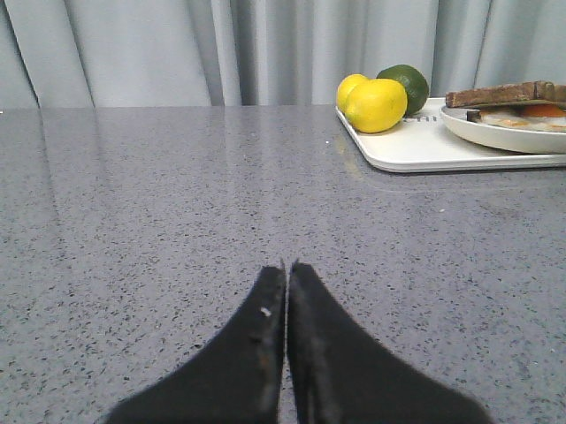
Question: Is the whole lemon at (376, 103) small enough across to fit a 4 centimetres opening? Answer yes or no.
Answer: no

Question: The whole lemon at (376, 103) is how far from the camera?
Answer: 50.2 centimetres

